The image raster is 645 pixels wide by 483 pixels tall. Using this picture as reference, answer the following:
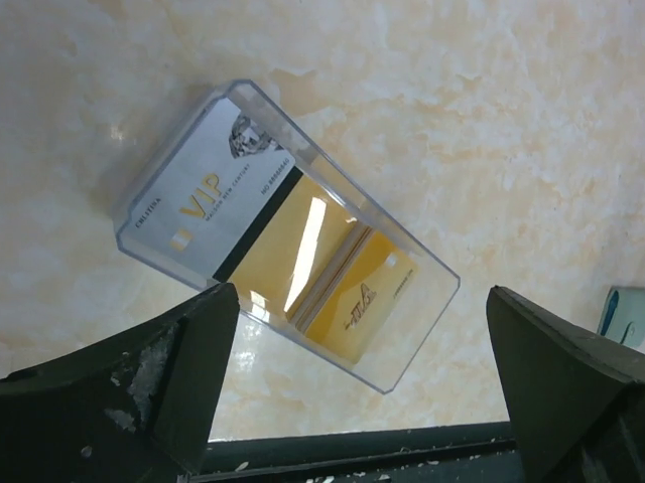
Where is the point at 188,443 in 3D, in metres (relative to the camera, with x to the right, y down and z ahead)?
(-0.034, 0.052, 0.114)

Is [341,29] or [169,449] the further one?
[341,29]

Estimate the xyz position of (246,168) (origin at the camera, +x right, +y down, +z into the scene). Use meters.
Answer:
(-0.041, -0.040, 0.245)

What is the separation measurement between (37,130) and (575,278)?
508mm

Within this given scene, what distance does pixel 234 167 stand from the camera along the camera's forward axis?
9.50 inches

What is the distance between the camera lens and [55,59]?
0.22 meters

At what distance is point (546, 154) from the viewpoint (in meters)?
0.40

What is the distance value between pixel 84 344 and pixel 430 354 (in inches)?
10.74

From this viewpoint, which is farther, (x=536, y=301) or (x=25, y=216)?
(x=536, y=301)

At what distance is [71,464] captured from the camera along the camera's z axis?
71mm

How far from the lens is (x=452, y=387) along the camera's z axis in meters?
0.42

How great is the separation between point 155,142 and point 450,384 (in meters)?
0.34

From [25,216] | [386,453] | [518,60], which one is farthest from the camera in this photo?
[386,453]

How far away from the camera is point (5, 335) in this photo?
0.778 ft

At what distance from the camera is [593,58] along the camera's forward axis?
401 mm

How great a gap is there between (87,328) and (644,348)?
718mm

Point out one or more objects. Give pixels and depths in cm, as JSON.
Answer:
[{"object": "credit cards", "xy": [328, 264], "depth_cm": 29.1}]

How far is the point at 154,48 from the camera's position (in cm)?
23.6
